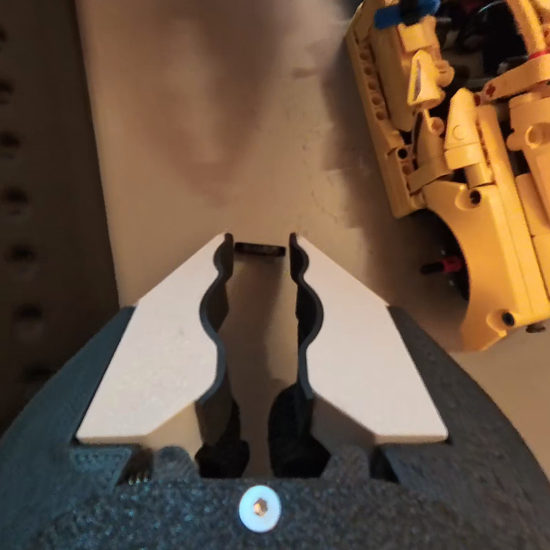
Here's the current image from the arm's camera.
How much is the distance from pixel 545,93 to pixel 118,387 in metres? My estimate is 0.167 meters.
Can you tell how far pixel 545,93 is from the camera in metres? 0.125 meters.
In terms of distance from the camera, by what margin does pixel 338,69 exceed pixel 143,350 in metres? Roughly 0.098 meters farther from the camera.
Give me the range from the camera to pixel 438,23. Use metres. About 0.146 meters.
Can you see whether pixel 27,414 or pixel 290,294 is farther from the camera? That would be pixel 290,294.
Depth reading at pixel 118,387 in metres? Roughly 0.071 meters from the viewpoint.
